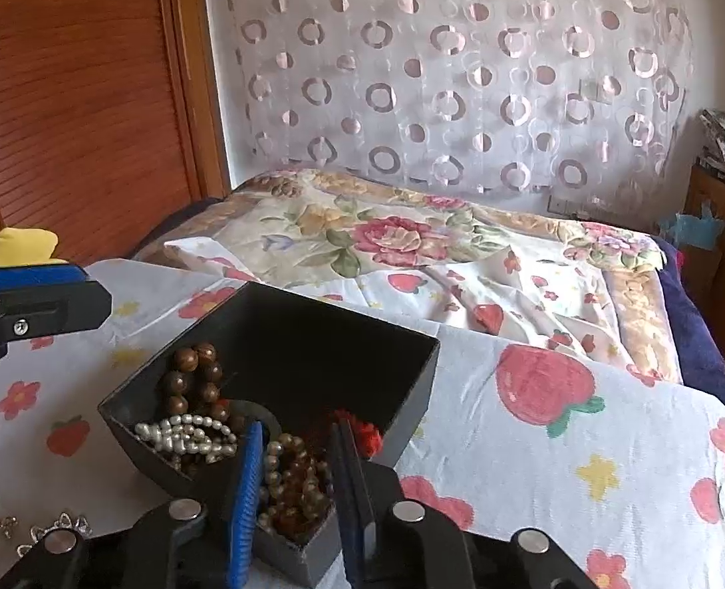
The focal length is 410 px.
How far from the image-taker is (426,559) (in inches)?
2.44

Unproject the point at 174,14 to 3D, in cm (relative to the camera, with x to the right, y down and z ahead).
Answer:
(-52.3, -88.3, 94.3)

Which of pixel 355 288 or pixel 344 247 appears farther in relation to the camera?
pixel 344 247

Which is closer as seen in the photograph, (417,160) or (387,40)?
(387,40)

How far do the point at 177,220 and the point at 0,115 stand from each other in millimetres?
635

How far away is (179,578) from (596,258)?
1164 mm

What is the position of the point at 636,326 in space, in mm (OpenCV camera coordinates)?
(604, 53, 746)

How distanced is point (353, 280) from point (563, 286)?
491 millimetres

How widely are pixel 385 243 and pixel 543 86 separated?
4.112 ft

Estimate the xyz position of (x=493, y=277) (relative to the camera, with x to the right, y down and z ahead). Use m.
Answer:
(0.293, -0.041, 0.881)

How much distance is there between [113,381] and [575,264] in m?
1.04

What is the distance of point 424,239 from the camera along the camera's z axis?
3.459 feet

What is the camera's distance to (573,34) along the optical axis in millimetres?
1371

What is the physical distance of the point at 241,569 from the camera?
0.07 meters

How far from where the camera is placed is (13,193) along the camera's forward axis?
628 millimetres

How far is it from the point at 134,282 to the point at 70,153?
2.272 ft

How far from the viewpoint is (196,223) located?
1062 mm

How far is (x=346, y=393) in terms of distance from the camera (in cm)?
23.8

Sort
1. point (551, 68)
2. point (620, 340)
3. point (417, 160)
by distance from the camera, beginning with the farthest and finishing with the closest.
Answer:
point (417, 160) → point (551, 68) → point (620, 340)

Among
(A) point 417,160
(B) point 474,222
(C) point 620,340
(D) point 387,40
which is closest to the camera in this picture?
(C) point 620,340

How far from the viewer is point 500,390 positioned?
0.839 feet

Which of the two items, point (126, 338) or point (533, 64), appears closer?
point (126, 338)

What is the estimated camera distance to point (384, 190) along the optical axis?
1331 mm
